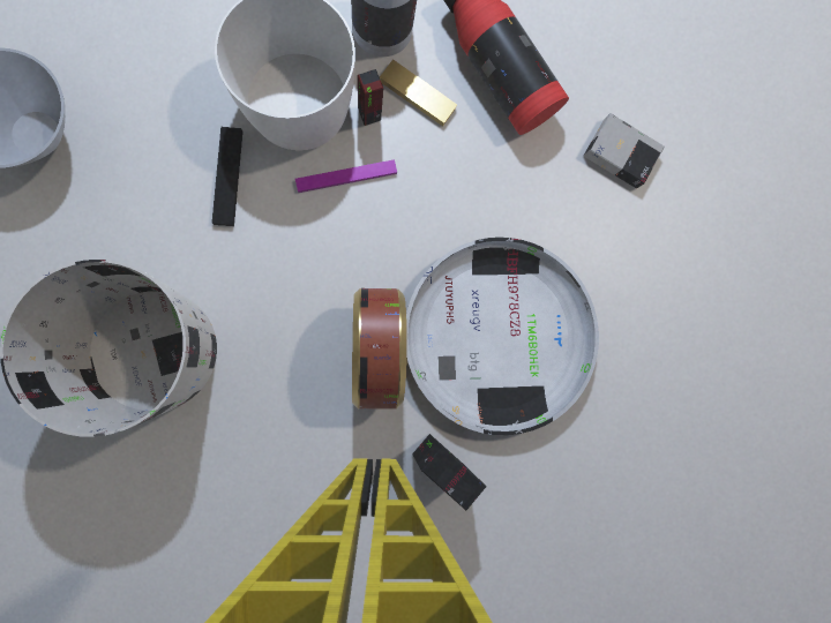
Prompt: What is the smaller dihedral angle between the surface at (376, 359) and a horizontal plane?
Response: 11°

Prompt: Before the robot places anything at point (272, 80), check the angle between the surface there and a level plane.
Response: 0°

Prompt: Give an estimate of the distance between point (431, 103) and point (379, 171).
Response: 7.1 cm

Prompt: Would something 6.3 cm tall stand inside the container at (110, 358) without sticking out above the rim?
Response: yes

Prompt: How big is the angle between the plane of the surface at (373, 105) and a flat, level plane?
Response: 90°

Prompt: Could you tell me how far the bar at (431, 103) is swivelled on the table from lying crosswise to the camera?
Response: 35°

